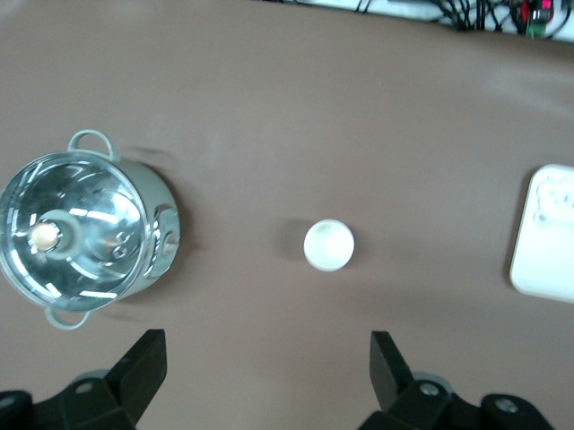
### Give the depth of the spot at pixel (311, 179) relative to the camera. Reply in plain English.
62.3 centimeters from the camera.

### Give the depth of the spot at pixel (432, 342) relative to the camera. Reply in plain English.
62.2 centimeters from the camera.

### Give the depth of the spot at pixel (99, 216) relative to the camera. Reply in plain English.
59.7 centimeters from the camera.

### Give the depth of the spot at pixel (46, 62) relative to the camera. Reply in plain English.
64.2 centimeters from the camera.

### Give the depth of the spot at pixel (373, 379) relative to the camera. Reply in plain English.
14.4 centimeters from the camera.

